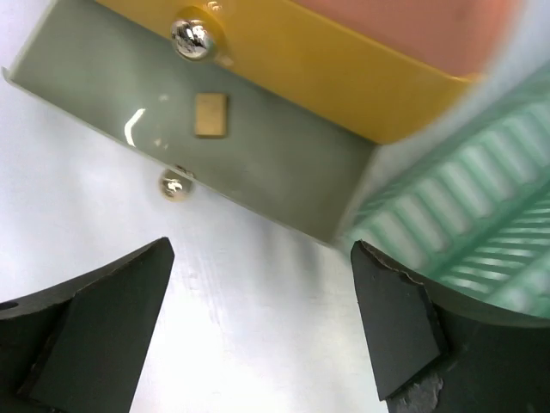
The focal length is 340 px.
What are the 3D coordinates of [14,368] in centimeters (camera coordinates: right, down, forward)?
(-4.8, 2.9, 6.1)

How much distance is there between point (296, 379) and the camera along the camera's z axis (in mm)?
274

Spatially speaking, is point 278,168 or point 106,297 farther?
point 278,168

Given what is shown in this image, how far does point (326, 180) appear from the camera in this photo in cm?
28.6

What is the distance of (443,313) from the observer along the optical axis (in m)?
0.073

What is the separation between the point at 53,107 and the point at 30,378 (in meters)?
0.290

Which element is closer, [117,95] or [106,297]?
[106,297]

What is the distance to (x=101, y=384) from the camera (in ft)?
0.301

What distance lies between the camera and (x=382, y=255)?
0.409 feet

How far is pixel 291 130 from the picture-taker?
0.945 feet

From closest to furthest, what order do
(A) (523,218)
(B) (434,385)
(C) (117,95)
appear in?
(B) (434,385)
(A) (523,218)
(C) (117,95)

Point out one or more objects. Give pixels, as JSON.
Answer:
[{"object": "silver knob", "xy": [191, 36]}]

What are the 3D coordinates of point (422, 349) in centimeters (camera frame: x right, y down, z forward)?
(3.6, 3.3, 8.1)

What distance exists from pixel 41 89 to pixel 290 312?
0.937 ft

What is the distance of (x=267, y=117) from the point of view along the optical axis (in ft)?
0.947

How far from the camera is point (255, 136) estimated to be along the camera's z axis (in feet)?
0.943

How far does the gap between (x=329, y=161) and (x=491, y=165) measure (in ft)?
0.457

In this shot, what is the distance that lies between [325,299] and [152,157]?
0.188m
